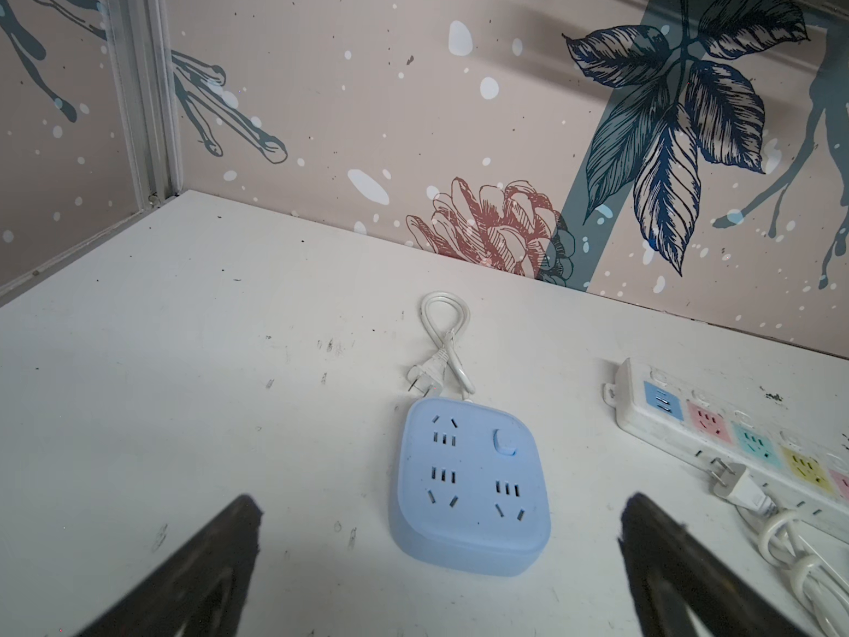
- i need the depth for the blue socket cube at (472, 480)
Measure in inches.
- The blue socket cube at (472, 480) sits about 9.1 in away.
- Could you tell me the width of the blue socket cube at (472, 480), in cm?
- Approximately 9.8 cm.
